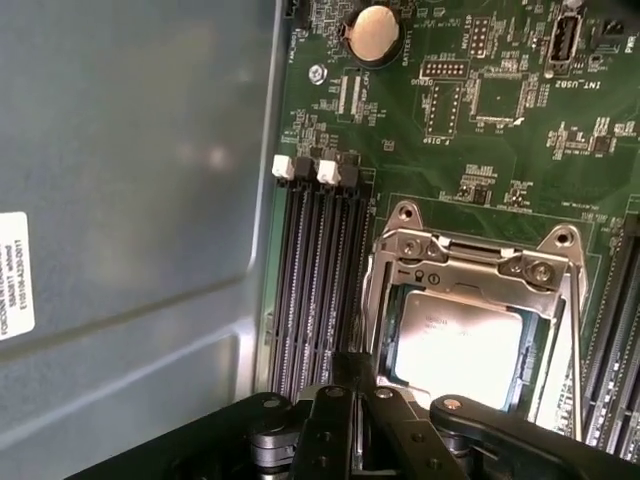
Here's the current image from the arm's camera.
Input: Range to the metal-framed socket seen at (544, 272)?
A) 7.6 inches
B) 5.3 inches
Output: B) 5.3 inches
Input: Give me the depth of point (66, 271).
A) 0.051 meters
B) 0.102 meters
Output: B) 0.102 meters
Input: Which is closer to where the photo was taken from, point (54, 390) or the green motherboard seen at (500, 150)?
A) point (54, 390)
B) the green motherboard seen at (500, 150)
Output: A) point (54, 390)
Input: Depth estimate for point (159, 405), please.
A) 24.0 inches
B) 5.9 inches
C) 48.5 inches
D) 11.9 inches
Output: B) 5.9 inches
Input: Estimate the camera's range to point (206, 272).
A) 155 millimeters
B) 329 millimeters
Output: A) 155 millimeters
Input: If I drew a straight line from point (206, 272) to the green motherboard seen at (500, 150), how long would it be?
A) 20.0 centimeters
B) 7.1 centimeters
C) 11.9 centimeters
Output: C) 11.9 centimeters
